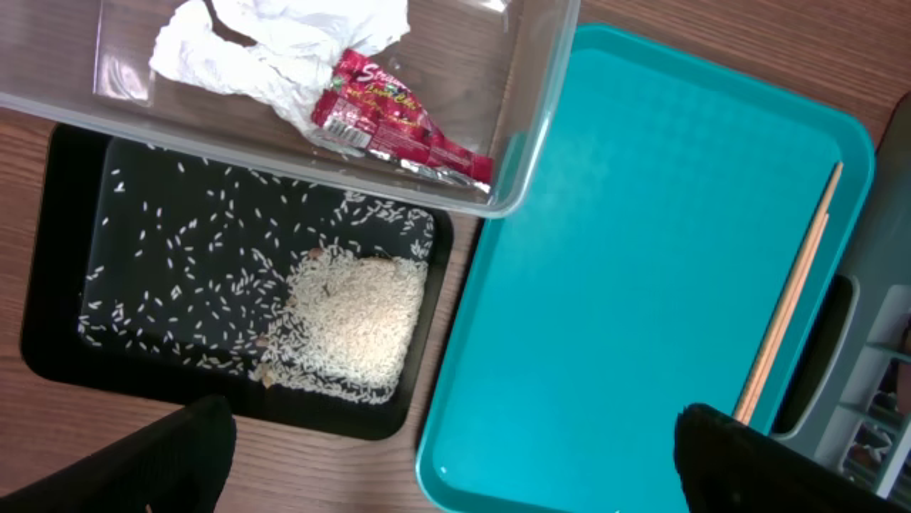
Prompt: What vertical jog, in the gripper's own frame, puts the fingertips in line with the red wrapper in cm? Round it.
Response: Up 2cm

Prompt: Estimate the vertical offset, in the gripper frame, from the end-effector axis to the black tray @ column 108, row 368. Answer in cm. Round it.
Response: Down 16cm

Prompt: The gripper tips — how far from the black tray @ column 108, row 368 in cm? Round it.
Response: Approx. 37cm

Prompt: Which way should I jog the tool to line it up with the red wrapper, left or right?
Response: Left

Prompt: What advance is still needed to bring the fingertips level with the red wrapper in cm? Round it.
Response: Approx. 26cm

